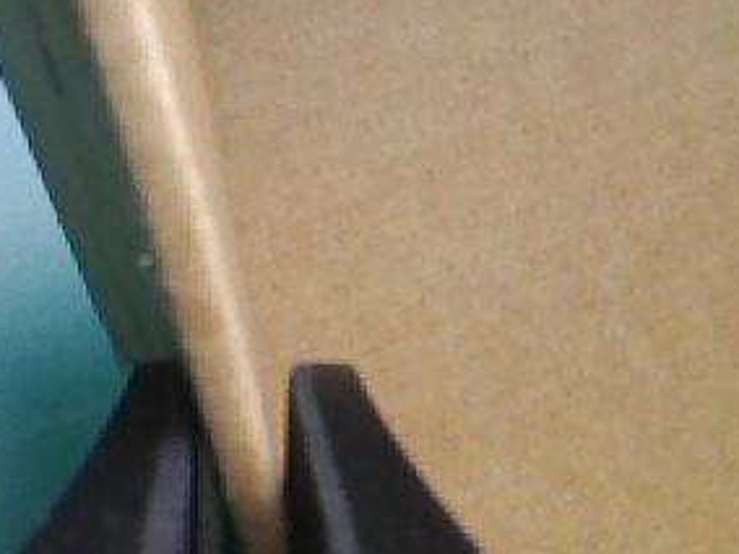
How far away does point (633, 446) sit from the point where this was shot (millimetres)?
~234 millimetres
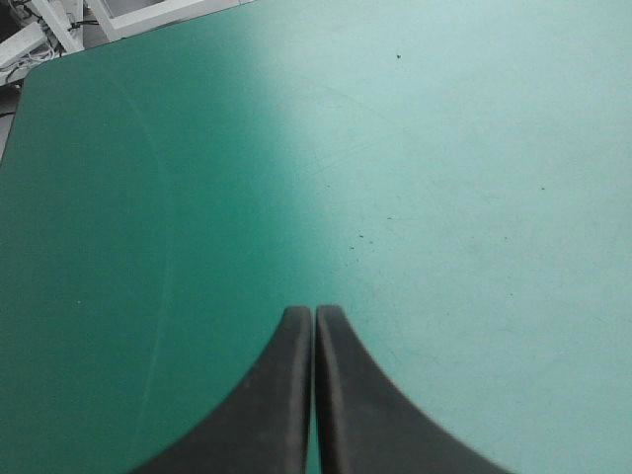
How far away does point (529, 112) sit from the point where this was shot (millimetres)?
~458 millimetres
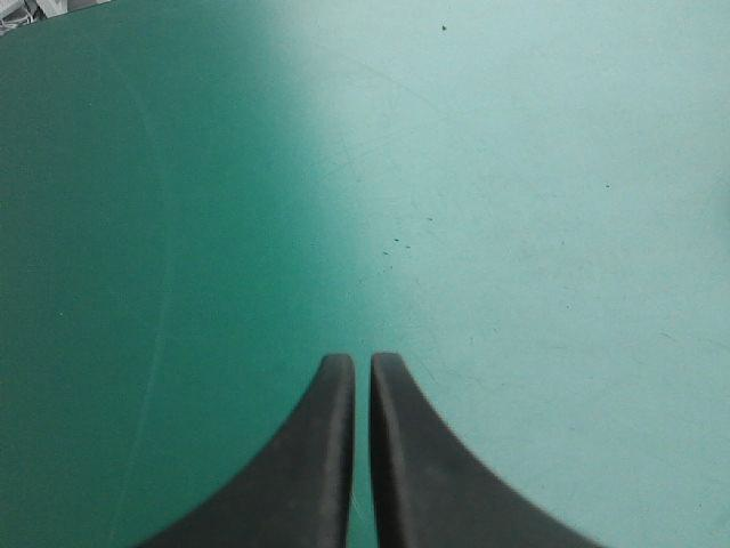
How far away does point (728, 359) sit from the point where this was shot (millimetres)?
~327 millimetres
